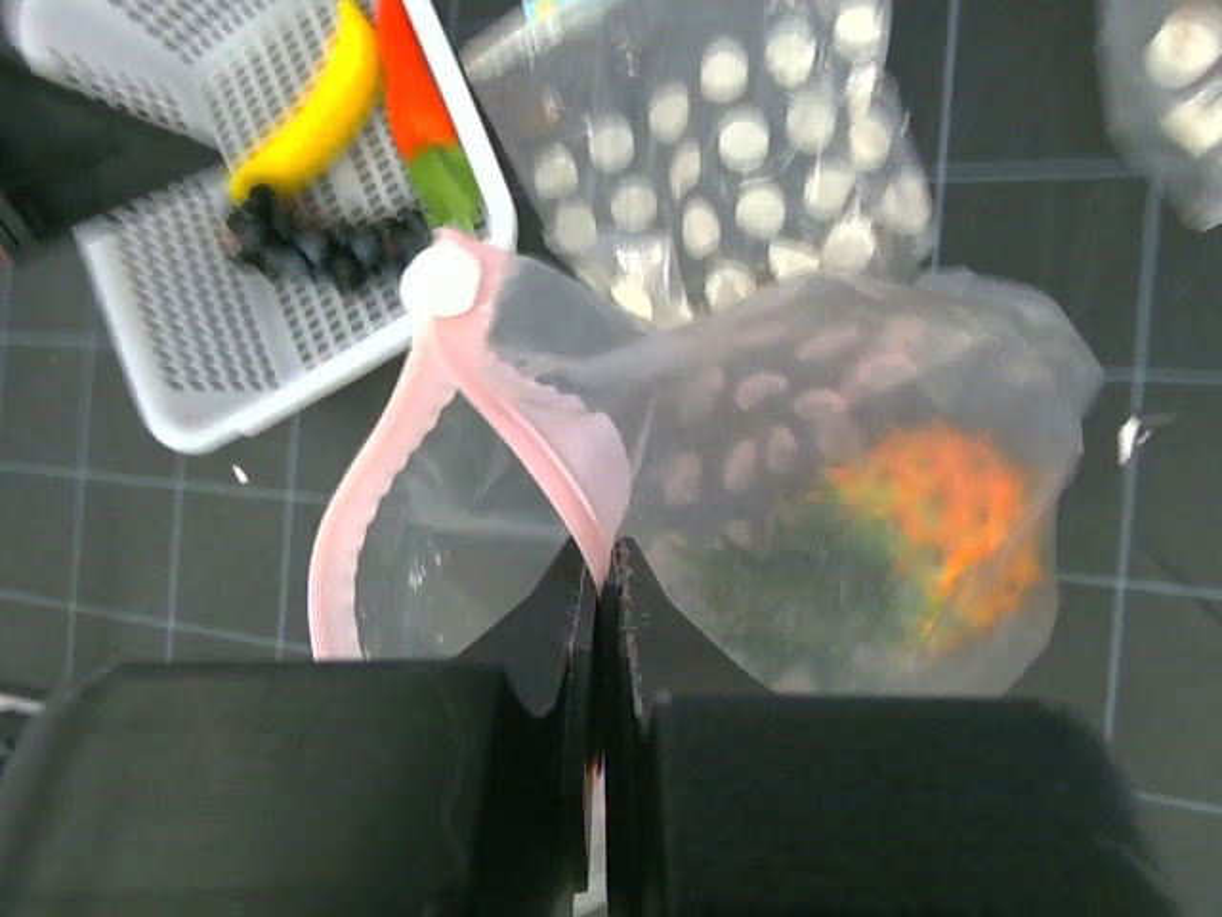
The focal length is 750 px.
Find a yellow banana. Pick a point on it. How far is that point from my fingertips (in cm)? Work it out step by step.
Where the fingertips would meet: pixel (599, 548), depth ≈ 14.9 cm
Yellow banana: pixel (294, 153), depth ≈ 50.1 cm
Ahead = object depth - fingertip depth = 50.1 - 14.9 = 35.2 cm
Right of the fingertips ≈ -21.3 cm
Down from the fingertips ≈ -22.3 cm
Distance = sqrt(ahead^2 + right^2 + down^2) = sqrt(35.2^2 + (-21.3)^2 + (-22.3)^2) = 46.8 cm
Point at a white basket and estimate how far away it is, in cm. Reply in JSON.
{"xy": [226, 352], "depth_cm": 47.8}
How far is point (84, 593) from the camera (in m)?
0.60
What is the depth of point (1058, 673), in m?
0.40
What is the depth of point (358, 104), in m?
0.50
